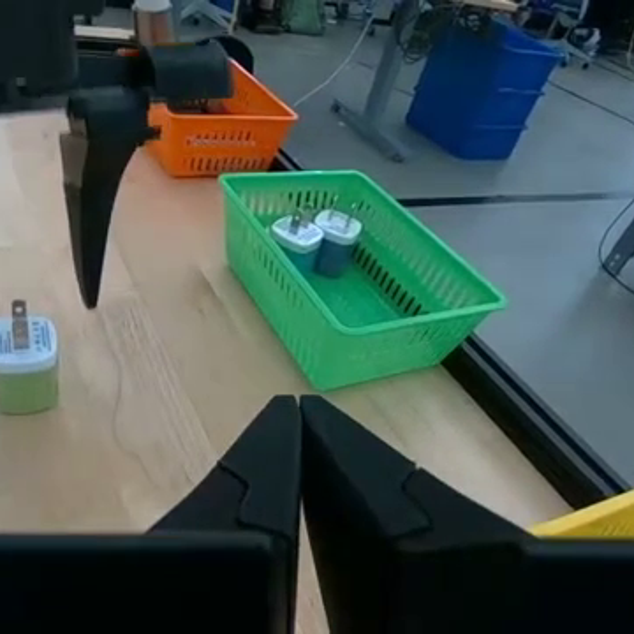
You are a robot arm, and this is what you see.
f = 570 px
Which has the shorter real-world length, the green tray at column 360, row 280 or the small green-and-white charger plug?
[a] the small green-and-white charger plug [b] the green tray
a
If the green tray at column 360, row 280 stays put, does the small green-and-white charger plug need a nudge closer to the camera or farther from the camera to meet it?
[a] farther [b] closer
a
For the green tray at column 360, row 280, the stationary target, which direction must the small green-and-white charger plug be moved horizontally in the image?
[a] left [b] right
b
